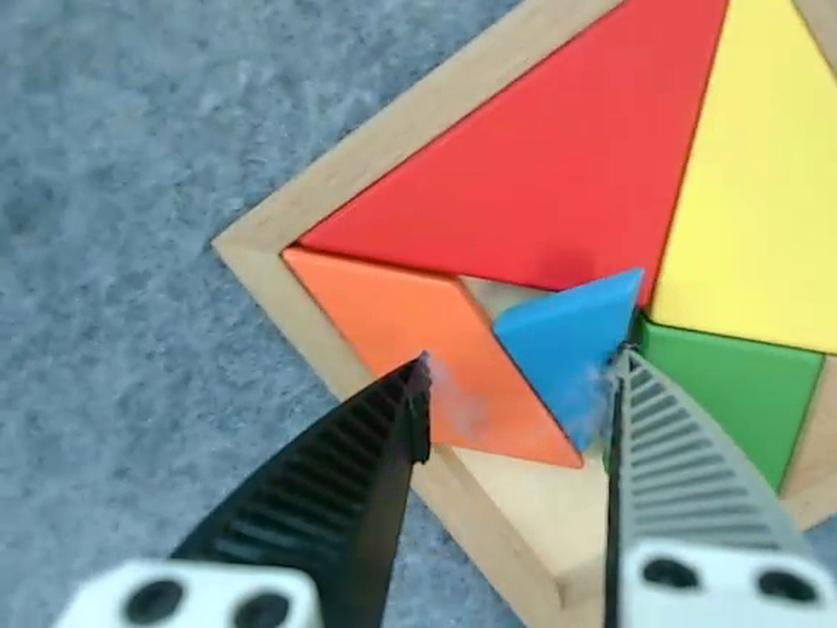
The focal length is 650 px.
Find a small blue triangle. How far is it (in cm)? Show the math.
Location: (567, 337)
Edges: (493, 324), (609, 360)
Size in the image = √((609 - 493)² + (360 - 324)²) = 121 px
Actual size ≈ 2.3 cm
Distance = focal length · actual size / size in the image = 650 · 2.3 / 121 = 12.4 cm
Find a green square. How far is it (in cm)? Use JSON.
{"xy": [734, 380], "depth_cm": 12.4}
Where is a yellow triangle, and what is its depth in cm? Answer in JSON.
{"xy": [785, 223], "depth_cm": 11.5}
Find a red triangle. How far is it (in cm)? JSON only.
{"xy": [567, 162], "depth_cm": 11.6}
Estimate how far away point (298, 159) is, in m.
0.127
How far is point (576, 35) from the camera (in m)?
0.111
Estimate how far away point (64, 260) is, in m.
0.136
